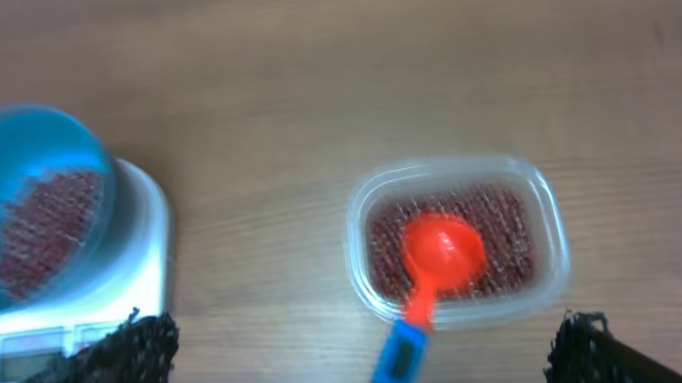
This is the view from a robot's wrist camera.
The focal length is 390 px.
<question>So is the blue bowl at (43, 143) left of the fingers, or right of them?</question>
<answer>Left, that's it.</answer>
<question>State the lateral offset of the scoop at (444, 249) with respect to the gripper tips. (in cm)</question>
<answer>6.3 cm to the right to line up with the scoop at (444, 249).</answer>
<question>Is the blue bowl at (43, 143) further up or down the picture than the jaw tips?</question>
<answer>The blue bowl at (43, 143) is further up in the picture.</answer>
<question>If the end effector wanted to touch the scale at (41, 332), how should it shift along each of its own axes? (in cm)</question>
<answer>In the tool frame, the offset from the fingertips to the scale at (41, 332) is 29.2 cm to the left, 18.2 cm down and 18.6 cm forward.</answer>
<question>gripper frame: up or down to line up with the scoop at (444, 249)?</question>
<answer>In the tool frame, pointing straight at the scoop at (444, 249) requires the gripper to move down.</answer>
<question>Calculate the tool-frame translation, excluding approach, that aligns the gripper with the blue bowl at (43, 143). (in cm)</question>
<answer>Aligning the claw with the blue bowl at (43, 143) in the gripper's own frame takes 29.5 cm to the left and 3.1 cm down.</answer>
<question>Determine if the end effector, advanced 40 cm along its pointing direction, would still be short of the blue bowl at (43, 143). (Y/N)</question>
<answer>N</answer>
